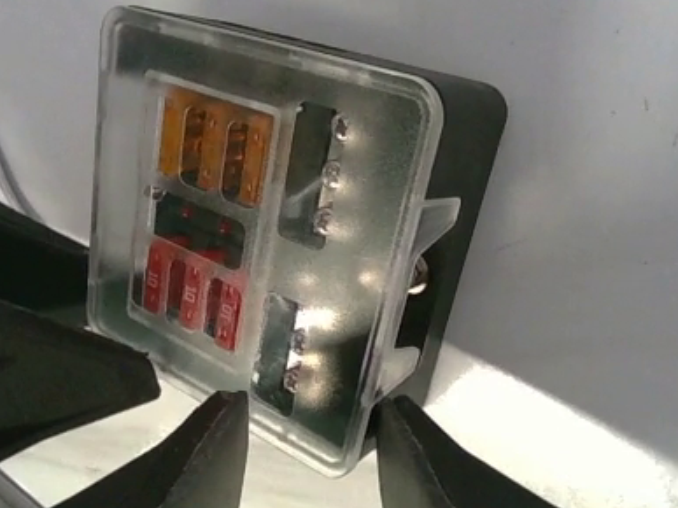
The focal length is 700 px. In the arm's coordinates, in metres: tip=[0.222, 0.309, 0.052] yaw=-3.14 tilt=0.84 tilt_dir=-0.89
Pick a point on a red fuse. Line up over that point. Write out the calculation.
Red fuse: pixel (226, 324)
Spot straight below the gripper: (298, 404)
Offset right in the image ~ -0.020 m
Offset up in the image ~ 0.015 m
Image right, in the arm's axes = (cos(yaw), sin(yaw)) = (cos(-3.14), sin(-3.14)) = (-1.000, -0.002)
Image up, in the arm's axes = (-sin(yaw), cos(yaw)) = (0.002, -1.000)
Move = offset right * image right + offset up * image up = -0.020 * (-1.000, -0.002) + 0.015 * (0.002, -1.000) = (0.020, -0.015) m
New position = tip + move = (0.222, 0.309) + (0.020, -0.015) = (0.242, 0.294) m
Distance to move = sqrt(0.020**2 + (-0.015)**2) = 0.025 m
Lined up before the move (within 0.02 m)? 0.025 >= 0.02, so no
